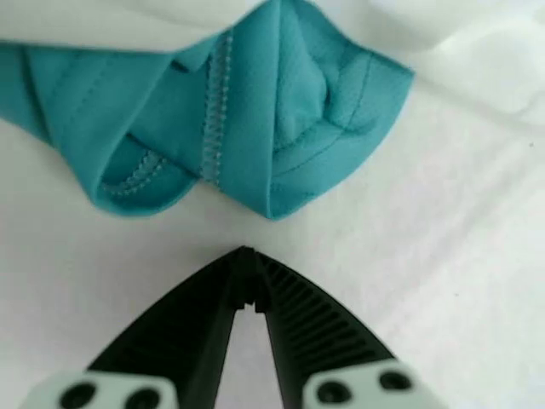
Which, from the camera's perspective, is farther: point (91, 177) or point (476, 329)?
point (476, 329)

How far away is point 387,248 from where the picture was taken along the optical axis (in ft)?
0.372

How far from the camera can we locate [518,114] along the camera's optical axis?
0.102 meters

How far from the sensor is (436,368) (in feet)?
0.403

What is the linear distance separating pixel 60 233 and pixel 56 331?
1.39 inches

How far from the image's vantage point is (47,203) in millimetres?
115

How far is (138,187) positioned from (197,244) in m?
0.024

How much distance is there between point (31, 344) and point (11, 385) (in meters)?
0.020

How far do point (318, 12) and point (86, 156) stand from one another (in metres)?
0.066

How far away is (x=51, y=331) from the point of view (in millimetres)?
127

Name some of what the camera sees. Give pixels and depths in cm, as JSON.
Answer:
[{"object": "teal shirt", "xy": [289, 111], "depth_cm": 9.7}]

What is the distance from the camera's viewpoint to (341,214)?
112 millimetres

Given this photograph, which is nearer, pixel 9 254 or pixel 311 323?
pixel 311 323

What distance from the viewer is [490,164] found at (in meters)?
0.106

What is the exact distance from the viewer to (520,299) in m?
0.116

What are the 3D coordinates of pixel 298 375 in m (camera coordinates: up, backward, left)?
(-0.035, -0.079, -0.005)

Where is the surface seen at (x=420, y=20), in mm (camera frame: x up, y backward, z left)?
(46, -97, -37)

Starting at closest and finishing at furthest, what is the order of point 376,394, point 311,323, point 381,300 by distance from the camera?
point 376,394, point 311,323, point 381,300
